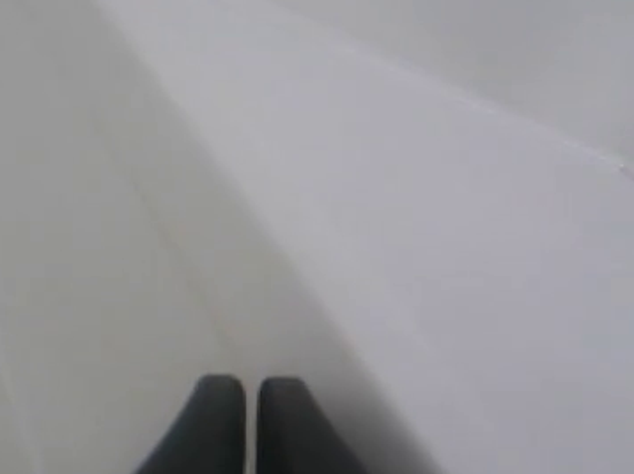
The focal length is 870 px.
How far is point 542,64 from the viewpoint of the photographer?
0.480 m

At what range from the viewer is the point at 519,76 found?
478 mm

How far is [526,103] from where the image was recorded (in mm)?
490

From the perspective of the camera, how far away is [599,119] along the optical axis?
1.714ft

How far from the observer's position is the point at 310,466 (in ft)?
0.295

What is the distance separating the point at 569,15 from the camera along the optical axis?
0.467m

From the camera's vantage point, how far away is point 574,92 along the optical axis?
0.502 m

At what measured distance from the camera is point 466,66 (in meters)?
0.459

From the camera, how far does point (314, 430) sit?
9.9 centimetres
